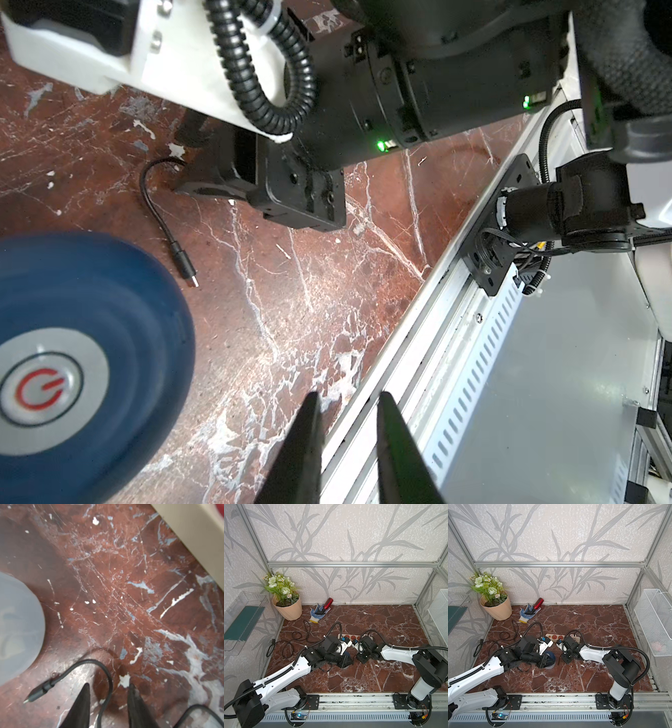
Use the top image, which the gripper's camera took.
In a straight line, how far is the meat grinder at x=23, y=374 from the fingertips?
0.087 m
